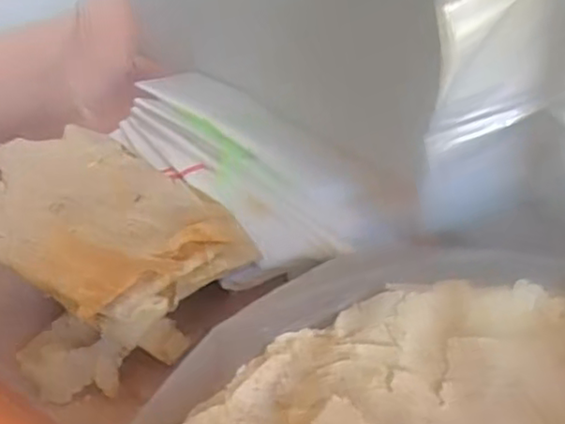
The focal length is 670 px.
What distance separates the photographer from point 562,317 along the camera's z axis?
0.530m

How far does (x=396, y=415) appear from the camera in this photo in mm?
507

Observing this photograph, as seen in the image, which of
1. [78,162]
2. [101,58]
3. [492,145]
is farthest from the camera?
[101,58]

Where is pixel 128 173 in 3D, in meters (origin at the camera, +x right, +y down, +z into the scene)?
(-0.170, -0.043, 0.738)

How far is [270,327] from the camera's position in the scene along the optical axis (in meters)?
0.543

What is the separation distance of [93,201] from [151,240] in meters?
0.105

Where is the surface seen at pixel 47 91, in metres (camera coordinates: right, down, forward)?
(-0.379, -0.194, 1.069)

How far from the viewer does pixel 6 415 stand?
29.4 centimetres

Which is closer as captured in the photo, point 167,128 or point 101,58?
point 167,128

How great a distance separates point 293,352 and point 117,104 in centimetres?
68.9

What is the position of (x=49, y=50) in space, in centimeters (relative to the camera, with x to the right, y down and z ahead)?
(-36.0, -25.0, 102.5)

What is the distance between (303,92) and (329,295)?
1.007 feet

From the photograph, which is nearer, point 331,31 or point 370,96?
point 331,31

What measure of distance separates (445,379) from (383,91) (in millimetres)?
412

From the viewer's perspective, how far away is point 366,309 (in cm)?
54.9

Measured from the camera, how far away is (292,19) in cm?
64.2

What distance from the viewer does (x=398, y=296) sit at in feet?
1.796

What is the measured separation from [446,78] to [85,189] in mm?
406

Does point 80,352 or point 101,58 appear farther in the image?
point 101,58

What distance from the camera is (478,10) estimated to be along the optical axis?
0.461 meters

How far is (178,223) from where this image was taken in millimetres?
655

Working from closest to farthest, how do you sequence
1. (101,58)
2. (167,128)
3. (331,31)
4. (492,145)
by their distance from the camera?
(492,145) < (331,31) < (167,128) < (101,58)

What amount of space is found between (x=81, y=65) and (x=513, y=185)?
0.713m
